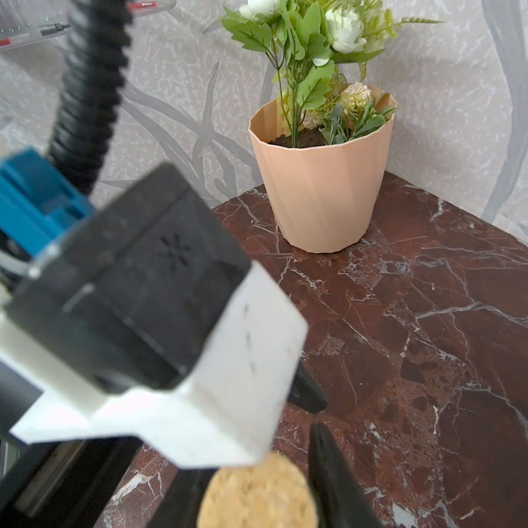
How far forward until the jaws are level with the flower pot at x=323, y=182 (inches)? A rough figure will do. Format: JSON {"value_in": 13}
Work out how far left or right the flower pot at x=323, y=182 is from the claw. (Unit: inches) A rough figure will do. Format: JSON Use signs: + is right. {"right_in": 3}
